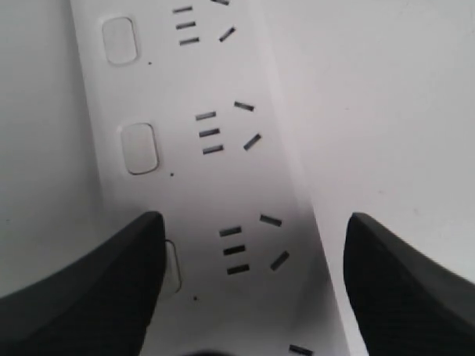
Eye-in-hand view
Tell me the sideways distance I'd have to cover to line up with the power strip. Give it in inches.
My estimate is 0.9 in left.
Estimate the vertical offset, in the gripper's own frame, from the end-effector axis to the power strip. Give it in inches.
Should be 1.1 in up.
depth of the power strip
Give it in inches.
Looks like 5.4 in.
